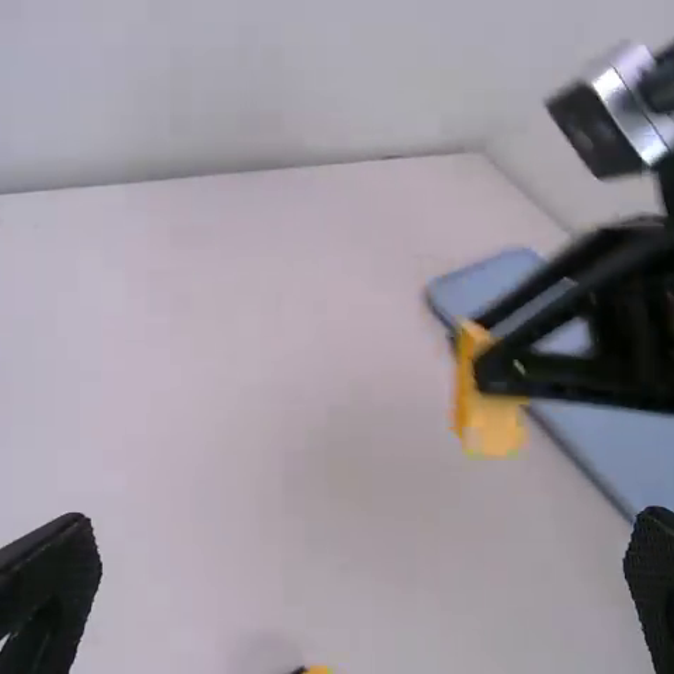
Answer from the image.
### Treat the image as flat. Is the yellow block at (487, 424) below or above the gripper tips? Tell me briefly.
The yellow block at (487, 424) appears above the gripper tips in the image.

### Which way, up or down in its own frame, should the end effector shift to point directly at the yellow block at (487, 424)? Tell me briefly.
It's down.

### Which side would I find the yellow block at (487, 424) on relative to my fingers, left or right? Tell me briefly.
The yellow block at (487, 424) lies to the gripper's right.

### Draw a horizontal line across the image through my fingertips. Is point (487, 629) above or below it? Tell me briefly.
Point (487, 629) appears below the fingertips in the image.

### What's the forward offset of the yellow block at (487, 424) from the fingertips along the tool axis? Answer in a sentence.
For the fingertips to be even with the yellow block at (487, 424), the arm must advance 0.116 m.

